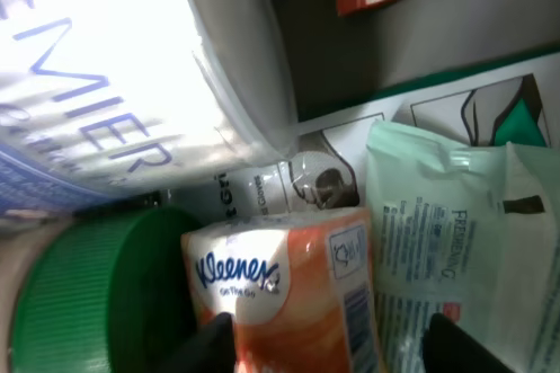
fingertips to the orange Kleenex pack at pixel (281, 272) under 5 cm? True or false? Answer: True.
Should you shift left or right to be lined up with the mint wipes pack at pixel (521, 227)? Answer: Pretty sure it's right.
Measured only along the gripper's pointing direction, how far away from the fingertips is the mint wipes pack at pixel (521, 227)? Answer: 0.013 m or so.
